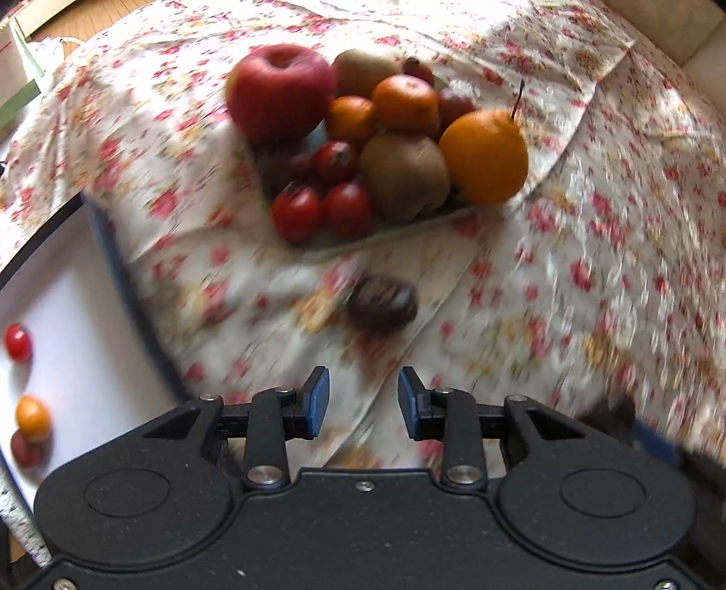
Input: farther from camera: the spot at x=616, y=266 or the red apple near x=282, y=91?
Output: The more distant is the spot at x=616, y=266.
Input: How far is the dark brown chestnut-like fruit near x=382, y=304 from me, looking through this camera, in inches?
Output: That's 7.3 inches.
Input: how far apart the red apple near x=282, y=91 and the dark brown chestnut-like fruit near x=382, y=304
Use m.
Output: approx 0.135 meters
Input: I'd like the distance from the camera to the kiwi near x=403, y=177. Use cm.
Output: The kiwi near x=403, y=177 sits about 19.2 centimeters away.
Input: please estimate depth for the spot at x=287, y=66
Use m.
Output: I'd say 0.164 meters.
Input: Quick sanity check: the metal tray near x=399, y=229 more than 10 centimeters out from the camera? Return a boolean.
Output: true
